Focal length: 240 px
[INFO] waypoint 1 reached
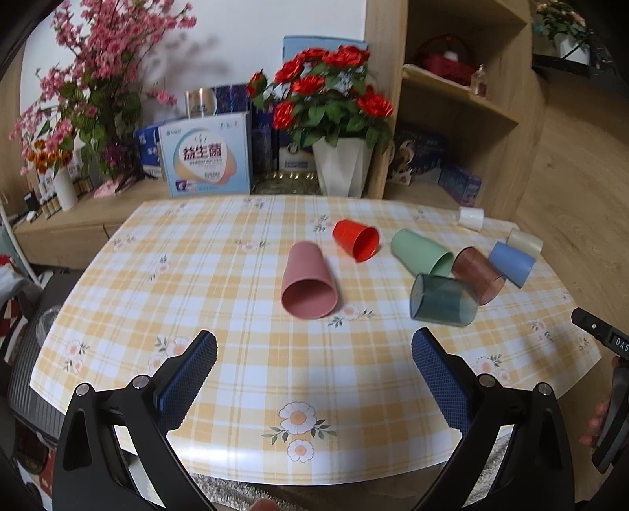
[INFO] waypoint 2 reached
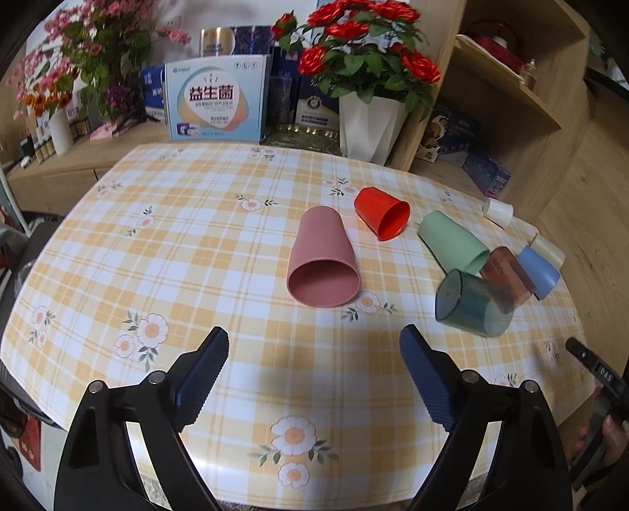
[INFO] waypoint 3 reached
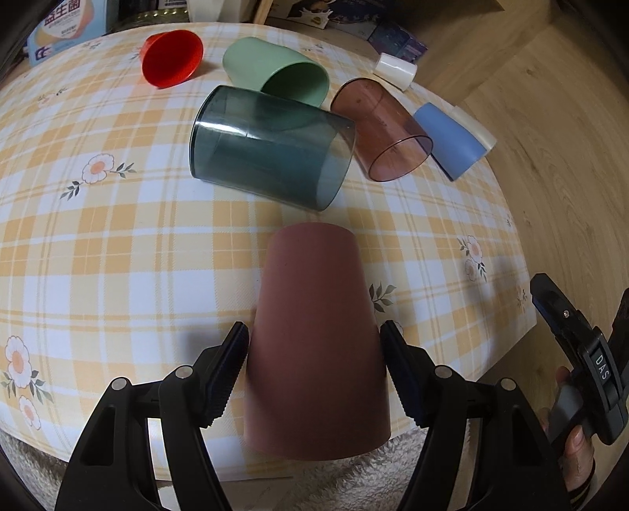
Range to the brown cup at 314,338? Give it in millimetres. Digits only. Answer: 83
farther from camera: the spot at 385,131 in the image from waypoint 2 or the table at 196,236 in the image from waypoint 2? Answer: spot at 385,131 in the image from waypoint 2
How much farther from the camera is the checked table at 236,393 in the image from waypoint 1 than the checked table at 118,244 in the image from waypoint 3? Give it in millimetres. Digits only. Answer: 118
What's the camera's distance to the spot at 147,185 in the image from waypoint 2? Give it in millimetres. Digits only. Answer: 357
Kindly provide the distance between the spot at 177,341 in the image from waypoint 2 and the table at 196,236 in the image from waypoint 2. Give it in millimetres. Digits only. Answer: 148
